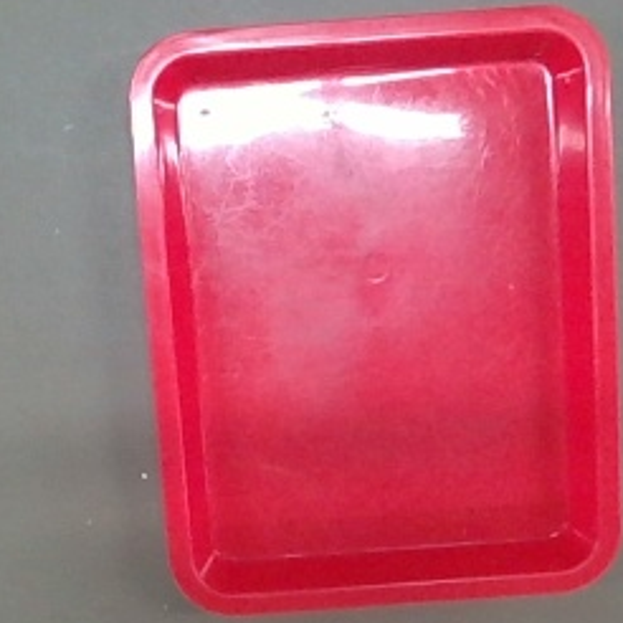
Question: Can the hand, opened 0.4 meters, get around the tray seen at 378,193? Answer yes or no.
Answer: Yes.

